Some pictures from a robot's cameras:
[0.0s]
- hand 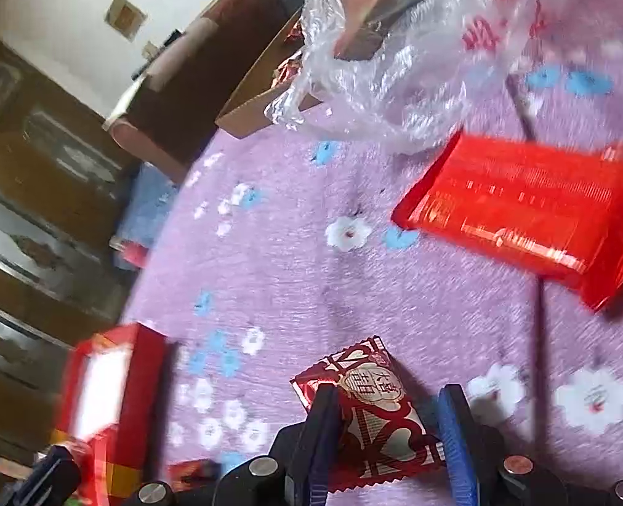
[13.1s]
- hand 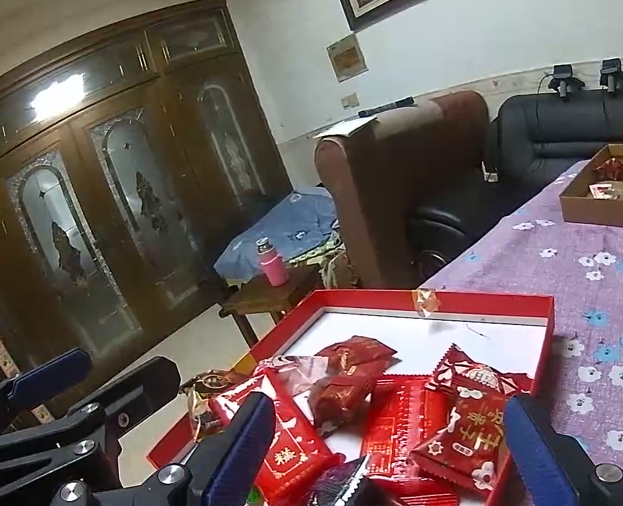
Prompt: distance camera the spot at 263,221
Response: From the lens, the spot at 263,221 is about 279.0 centimetres away.

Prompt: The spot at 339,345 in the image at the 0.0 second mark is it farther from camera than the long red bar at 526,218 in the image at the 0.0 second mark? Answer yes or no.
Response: yes

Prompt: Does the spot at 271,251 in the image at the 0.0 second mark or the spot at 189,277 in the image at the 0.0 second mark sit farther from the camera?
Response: Of the spot at 271,251 in the image at the 0.0 second mark and the spot at 189,277 in the image at the 0.0 second mark, the more remote from the camera is the spot at 189,277 in the image at the 0.0 second mark.

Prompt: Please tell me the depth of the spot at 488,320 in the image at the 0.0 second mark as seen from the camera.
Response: Seen from the camera, the spot at 488,320 in the image at the 0.0 second mark lies at a depth of 12.6 centimetres.

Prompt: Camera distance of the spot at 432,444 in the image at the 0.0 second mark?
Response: The camera sees the spot at 432,444 in the image at the 0.0 second mark at a depth of 10.6 centimetres.

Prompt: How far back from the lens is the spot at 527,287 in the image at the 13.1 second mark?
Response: The range from the camera to the spot at 527,287 in the image at the 13.1 second mark is 33.5 centimetres.

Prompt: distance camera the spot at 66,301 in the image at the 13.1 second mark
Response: Measured from the camera, the spot at 66,301 in the image at the 13.1 second mark is 247.8 centimetres away.

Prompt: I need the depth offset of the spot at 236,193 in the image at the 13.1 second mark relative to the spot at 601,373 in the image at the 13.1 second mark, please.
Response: The difference in camera distance, the spot at 236,193 in the image at the 13.1 second mark minus the spot at 601,373 in the image at the 13.1 second mark, is 306.6 centimetres.

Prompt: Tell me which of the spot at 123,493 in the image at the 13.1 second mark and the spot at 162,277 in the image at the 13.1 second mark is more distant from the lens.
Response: Between the spot at 123,493 in the image at the 13.1 second mark and the spot at 162,277 in the image at the 13.1 second mark, the object deeper in the scene is the spot at 162,277 in the image at the 13.1 second mark.

